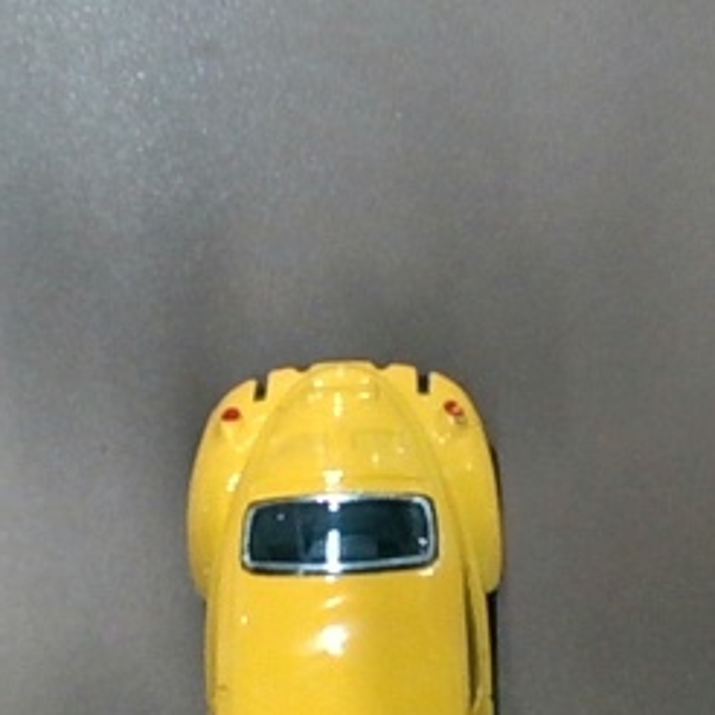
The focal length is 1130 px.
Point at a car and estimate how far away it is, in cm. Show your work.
Pixel: (347, 675)
Endpoints: (207, 697), (492, 697)
Size in pixels = 492 - 207 = 285 px
Actual size ≈ 4.1 cm
Distance from the camera = focal length × actual size / size in pixels = 1130 × 4.1 / 285 = 16.3 cm
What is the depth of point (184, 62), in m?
0.17
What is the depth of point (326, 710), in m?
0.15
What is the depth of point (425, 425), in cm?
17.0
